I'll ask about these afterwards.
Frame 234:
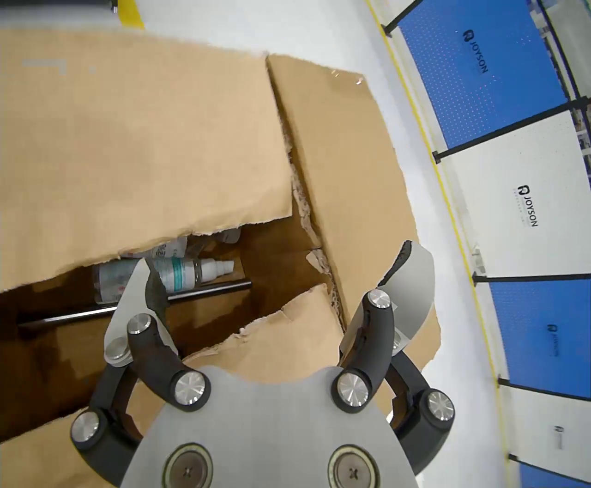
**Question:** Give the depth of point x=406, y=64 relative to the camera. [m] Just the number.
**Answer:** 2.09

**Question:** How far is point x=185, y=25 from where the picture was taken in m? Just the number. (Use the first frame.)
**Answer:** 1.06

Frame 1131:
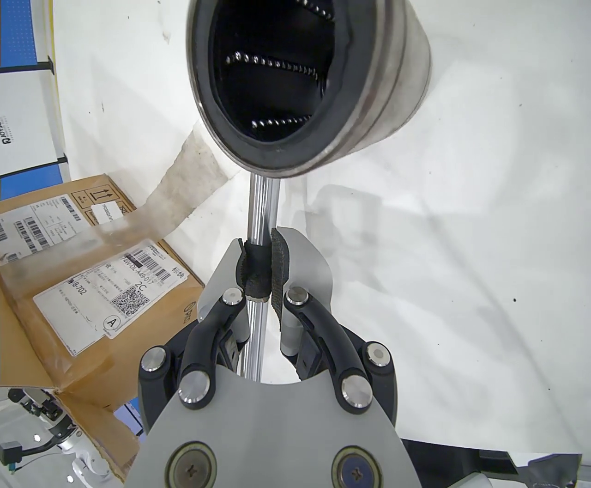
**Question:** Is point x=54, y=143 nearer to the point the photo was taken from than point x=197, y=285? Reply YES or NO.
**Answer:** NO.

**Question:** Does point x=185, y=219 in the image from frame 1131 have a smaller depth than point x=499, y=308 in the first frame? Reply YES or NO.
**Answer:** YES.

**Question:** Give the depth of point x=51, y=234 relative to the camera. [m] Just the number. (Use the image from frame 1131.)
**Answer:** 0.25

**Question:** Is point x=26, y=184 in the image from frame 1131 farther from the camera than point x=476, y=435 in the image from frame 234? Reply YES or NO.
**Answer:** YES.

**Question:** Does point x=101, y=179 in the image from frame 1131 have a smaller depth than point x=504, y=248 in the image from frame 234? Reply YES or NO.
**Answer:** YES.

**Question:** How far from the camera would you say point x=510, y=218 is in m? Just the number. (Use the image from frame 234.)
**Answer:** 1.88

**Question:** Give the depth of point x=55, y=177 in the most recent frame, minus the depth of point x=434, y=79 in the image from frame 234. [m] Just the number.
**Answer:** 1.32

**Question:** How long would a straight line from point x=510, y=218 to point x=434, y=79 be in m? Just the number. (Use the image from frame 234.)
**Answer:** 1.51

